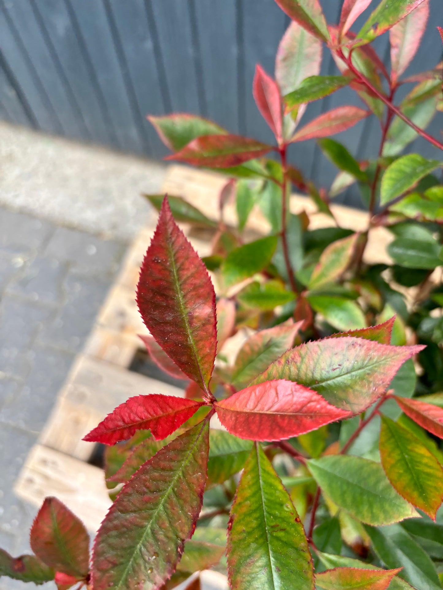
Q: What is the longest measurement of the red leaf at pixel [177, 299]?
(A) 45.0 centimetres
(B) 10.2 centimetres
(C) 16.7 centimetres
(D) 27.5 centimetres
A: B
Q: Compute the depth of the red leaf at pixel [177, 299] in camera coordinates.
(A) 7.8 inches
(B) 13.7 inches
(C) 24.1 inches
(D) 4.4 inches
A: B
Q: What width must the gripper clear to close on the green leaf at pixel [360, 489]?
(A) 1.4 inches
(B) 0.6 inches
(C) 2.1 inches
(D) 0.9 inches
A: A
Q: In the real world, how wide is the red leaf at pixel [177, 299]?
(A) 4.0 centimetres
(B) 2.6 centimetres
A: A
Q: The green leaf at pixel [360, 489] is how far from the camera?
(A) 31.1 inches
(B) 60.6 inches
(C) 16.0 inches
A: C
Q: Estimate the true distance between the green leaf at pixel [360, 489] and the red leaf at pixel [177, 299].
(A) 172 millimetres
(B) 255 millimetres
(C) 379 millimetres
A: A
